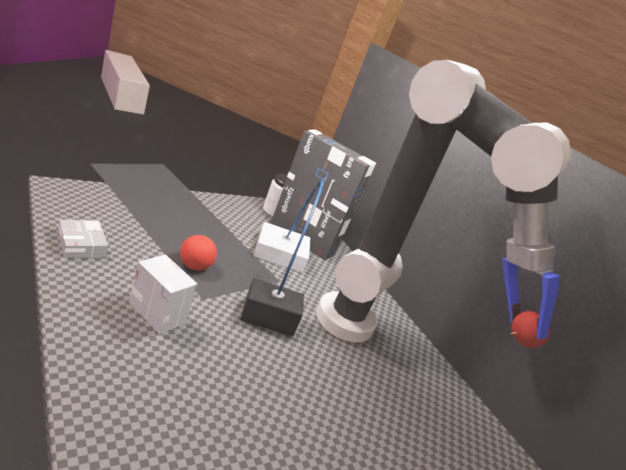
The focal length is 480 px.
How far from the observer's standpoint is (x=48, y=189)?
108.7 cm

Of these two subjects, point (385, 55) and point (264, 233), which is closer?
point (264, 233)

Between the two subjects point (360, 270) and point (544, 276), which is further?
point (360, 270)

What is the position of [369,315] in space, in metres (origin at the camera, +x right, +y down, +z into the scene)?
(0.124, 0.176, 1.052)

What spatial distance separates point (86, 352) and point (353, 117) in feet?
3.107

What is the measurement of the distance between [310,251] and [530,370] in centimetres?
59.6

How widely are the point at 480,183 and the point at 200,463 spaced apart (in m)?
0.753

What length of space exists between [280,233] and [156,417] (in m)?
0.593

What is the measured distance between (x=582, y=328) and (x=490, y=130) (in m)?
0.384

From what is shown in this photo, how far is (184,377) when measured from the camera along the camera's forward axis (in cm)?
77.3

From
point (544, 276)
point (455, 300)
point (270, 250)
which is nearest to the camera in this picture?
point (544, 276)

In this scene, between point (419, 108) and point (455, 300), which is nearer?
point (419, 108)

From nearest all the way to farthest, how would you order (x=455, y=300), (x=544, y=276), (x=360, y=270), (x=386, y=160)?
(x=544, y=276)
(x=360, y=270)
(x=455, y=300)
(x=386, y=160)

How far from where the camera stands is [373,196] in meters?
1.297

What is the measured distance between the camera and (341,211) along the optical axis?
1.198 meters

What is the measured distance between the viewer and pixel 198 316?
2.979 feet

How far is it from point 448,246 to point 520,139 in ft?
1.301

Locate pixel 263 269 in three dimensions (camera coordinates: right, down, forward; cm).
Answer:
(-11.6, 8.1, 111.9)

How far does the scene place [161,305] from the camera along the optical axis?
0.814m

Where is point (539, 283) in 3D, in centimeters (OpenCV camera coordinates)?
(42.6, 9.0, 90.1)

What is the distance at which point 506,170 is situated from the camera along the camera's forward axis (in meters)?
0.742

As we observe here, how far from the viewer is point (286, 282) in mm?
1111

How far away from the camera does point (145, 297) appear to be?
83.7 centimetres
